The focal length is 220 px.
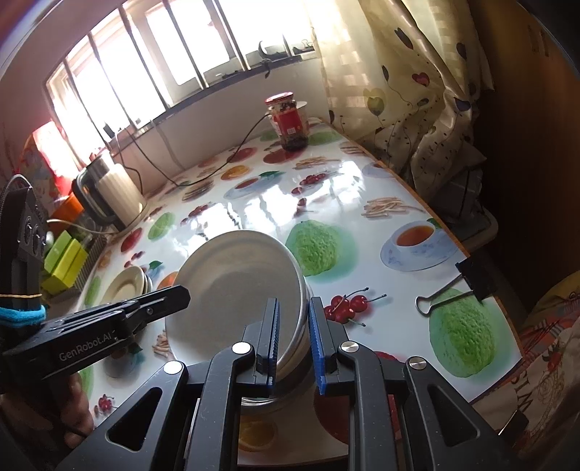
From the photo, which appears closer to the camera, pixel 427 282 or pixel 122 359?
pixel 427 282

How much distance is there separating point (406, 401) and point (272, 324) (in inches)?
2.60

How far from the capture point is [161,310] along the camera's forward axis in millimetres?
132

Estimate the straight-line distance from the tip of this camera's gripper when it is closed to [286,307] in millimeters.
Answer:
11

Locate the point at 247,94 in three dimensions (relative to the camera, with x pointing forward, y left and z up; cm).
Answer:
(55.8, 12.9, 46.4)

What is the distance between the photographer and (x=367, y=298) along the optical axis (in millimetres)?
207

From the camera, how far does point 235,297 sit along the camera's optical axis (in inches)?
6.64

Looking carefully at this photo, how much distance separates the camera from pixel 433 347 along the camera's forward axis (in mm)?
150

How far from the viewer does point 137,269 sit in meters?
0.314

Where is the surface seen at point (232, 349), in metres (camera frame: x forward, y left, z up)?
(0.077, 0.022, -0.040)

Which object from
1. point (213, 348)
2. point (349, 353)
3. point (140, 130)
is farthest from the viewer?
point (140, 130)

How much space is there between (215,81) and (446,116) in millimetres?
663

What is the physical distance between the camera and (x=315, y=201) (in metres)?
0.333

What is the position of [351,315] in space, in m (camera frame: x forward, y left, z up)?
(0.202, -0.059, -0.066)

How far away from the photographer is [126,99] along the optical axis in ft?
1.536

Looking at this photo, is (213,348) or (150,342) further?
(150,342)

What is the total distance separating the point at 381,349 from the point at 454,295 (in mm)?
92

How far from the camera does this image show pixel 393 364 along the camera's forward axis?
0.070 m

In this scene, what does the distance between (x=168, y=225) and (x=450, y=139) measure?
2.255 ft

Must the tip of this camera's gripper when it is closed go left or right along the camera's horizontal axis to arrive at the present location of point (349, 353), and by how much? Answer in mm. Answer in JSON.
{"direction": "right", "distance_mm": 21}

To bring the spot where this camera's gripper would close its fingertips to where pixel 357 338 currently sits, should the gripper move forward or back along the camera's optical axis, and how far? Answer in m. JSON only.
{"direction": "forward", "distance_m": 0.055}

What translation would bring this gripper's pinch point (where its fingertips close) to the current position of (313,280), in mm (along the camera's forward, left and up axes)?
(113, -25, -2)

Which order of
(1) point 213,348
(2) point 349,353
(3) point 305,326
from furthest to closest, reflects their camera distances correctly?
(1) point 213,348
(3) point 305,326
(2) point 349,353

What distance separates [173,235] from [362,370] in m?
0.436

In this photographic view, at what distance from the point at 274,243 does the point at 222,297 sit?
0.066 metres

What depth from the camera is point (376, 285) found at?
213 mm

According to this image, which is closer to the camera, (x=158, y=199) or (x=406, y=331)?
(x=406, y=331)
